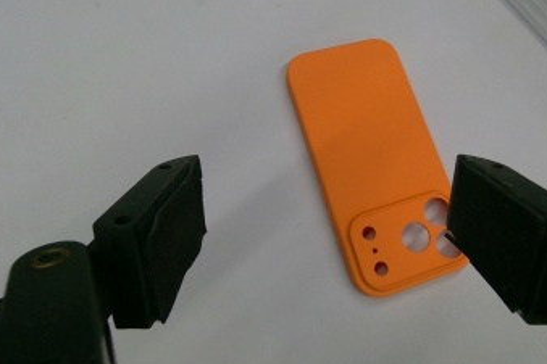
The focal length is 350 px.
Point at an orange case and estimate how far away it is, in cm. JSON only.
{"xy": [368, 136], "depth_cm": 21.0}
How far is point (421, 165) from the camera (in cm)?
21.0
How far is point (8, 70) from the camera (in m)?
0.205
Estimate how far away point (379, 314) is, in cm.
19.9
